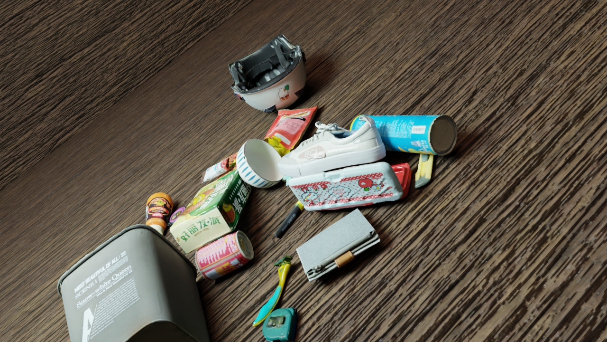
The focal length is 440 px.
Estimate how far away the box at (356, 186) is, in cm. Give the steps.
Opposite edges: (293, 194), (411, 174)
Physical size across the line of sight: about 21.6 cm
Apparent size = sqrt((411 - 293)^2 + (194 - 174)^2) = 120 px
Distance = focal length * physical size / apparent size = 440 * 21.6 / 120 = 79.2 cm
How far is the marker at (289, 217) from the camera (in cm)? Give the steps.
Opposite edges: (302, 203), (277, 237)
Physical size across the line of sight: about 8.4 cm
Apparent size = sqrt((302 - 277)^2 + (237 - 203)^2) = 42 px
Distance = focal length * physical size / apparent size = 440 * 8.4 / 42 = 88.0 cm
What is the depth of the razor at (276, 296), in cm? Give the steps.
Opposite edges: (286, 255), (261, 323)
Physical size across the line of sight: about 11.8 cm
Apparent size = sqrt((286 - 261)^2 + (323 - 255)^2) = 72 px
Distance = focal length * physical size / apparent size = 440 * 11.8 / 72 = 72.1 cm
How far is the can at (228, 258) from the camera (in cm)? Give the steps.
Opposite edges: (197, 268), (250, 242)
Physical size across the line of sight: about 11.3 cm
Apparent size = sqrt((250 - 197)^2 + (268 - 242)^2) = 59 px
Distance = focal length * physical size / apparent size = 440 * 11.3 / 59 = 84.3 cm
